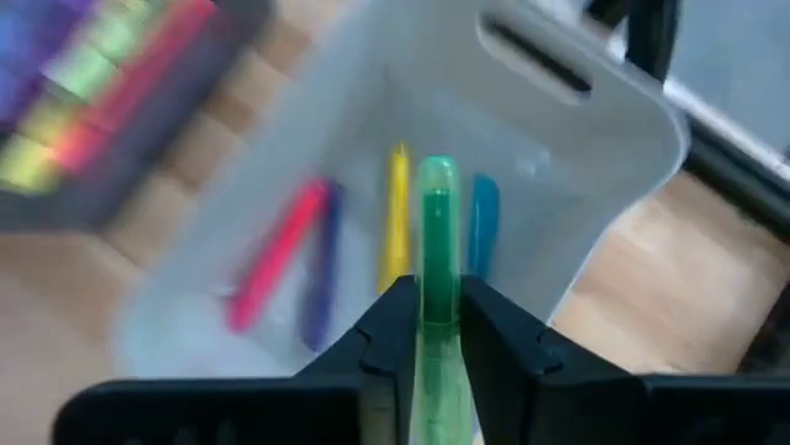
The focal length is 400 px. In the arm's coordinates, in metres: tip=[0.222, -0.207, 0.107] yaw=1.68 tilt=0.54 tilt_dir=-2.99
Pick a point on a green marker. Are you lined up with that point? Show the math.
Green marker: at (437, 235)
Spot straight below the gripper: (441, 291)
Gap right in the picture ≈ -0.003 m
Gap up in the picture ≈ 0.012 m
Picture right, in the arm's axes = (cos(yaw), sin(yaw)) = (cos(1.68), sin(1.68)) = (-0.109, 0.994)
Picture up, in the arm's axes = (-sin(yaw), cos(yaw)) = (-0.994, -0.109)
Move = gap right · picture right + gap up · picture up = -0.003 · (-0.109, 0.994) + 0.012 · (-0.994, -0.109) = (-0.012, -0.004) m
New position = tip + move = (0.222, -0.207) + (-0.012, -0.004) = (0.210, -0.211) m
Length of the move = √((-0.012)² + (-0.004)²) = 0.013 m
Lined up (within 0.02 m)? 0.013 < 0.02, so yes
